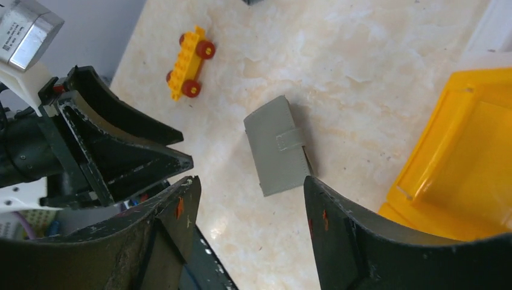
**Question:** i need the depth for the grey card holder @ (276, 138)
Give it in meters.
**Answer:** 0.303 meters or so.

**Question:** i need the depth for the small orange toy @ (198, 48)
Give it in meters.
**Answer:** 0.391 meters or so.

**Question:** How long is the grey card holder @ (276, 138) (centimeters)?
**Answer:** I make the grey card holder @ (276, 138) about 10.3 centimeters.

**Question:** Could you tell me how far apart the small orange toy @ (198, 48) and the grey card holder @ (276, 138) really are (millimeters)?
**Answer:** Looks like 198 millimeters.

